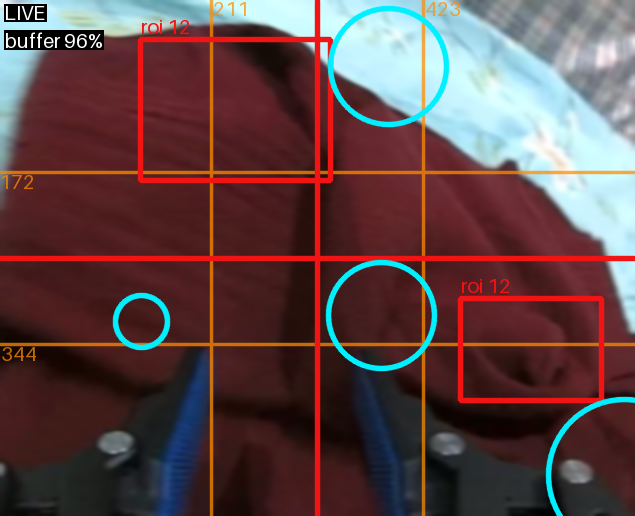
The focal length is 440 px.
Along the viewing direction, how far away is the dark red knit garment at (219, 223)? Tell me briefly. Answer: Maybe 184 mm.
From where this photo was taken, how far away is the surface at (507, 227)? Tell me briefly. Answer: Close to 253 mm.
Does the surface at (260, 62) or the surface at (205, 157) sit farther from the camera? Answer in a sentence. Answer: The surface at (260, 62) is more distant.
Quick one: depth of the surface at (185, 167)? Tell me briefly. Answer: 188 mm from the camera.
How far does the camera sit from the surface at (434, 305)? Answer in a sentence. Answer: The surface at (434, 305) sits about 188 mm away.
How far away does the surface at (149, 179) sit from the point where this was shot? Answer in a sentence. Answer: I'd say 176 mm.
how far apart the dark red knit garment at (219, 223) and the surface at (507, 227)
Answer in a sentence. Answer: I get 172 mm.
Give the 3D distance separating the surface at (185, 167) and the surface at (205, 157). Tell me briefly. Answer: Best guess: 11 mm.
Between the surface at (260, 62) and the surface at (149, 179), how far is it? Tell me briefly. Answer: roughly 122 mm
